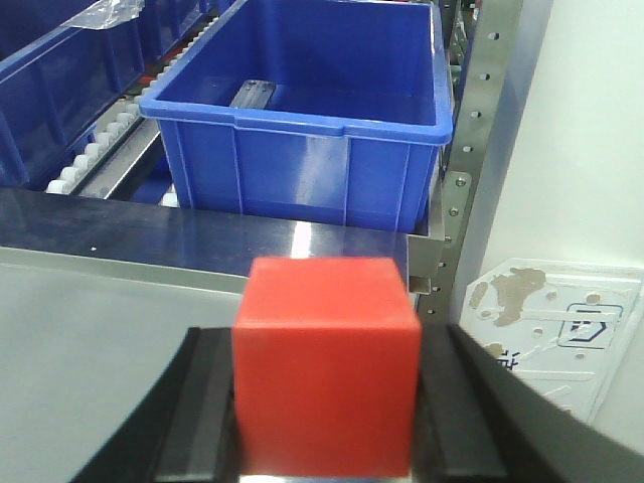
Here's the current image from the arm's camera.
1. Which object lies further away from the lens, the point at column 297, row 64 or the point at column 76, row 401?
the point at column 297, row 64
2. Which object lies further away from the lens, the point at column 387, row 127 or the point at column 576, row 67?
the point at column 576, row 67
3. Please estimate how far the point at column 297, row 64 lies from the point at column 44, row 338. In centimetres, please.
69.3 cm
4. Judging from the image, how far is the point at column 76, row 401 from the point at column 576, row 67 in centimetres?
71.7 cm
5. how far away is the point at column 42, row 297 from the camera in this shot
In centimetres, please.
47.5 cm
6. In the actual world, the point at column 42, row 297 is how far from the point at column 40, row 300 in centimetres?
0.5 cm
